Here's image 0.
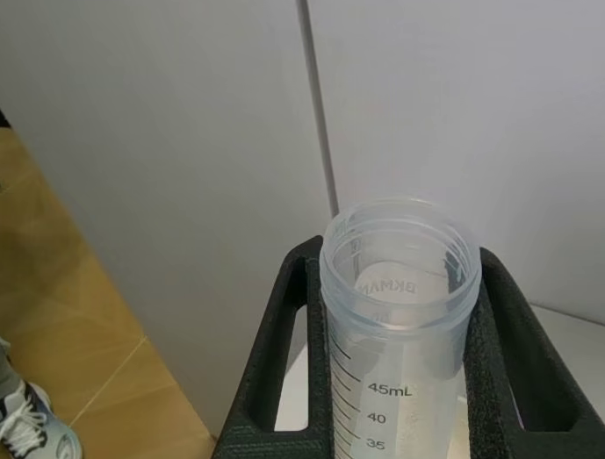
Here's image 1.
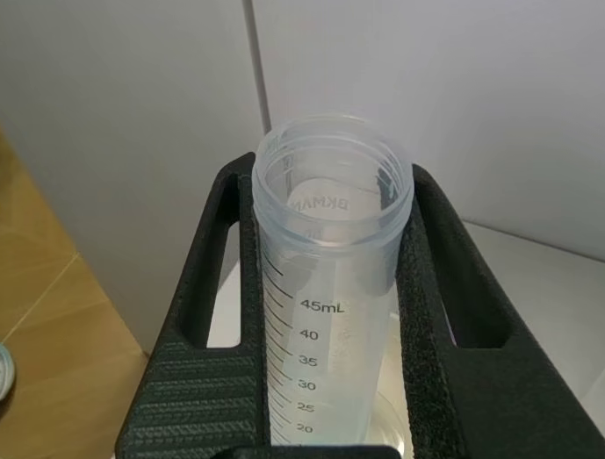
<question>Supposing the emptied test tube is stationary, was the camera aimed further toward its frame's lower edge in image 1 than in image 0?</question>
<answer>yes</answer>
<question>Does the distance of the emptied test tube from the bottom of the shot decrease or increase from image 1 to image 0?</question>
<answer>decrease</answer>
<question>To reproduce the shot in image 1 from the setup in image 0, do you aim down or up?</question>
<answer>down</answer>
